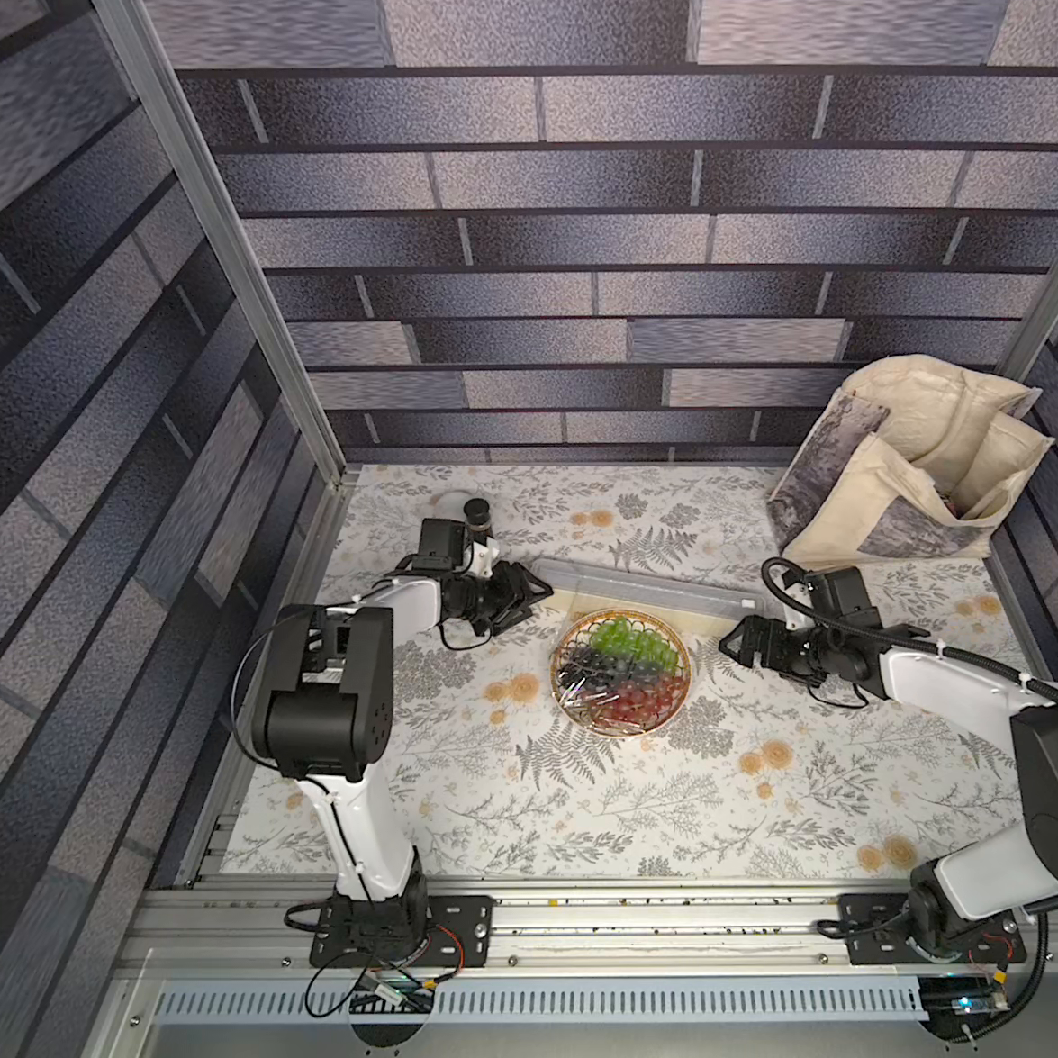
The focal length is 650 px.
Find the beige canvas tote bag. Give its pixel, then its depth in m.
(913, 458), 1.091 m
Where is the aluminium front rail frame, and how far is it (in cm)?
(731, 972), 74.4 cm
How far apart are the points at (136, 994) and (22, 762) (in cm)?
31.4
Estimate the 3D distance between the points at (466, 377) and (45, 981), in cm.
90.3
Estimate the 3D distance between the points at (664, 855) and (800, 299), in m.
0.827
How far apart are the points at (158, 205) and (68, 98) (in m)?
0.144
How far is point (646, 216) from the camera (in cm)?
92.6
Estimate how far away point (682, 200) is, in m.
0.911
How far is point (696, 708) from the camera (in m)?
0.935
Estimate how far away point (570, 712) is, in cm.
89.7
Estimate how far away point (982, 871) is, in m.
0.597
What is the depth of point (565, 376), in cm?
113.0
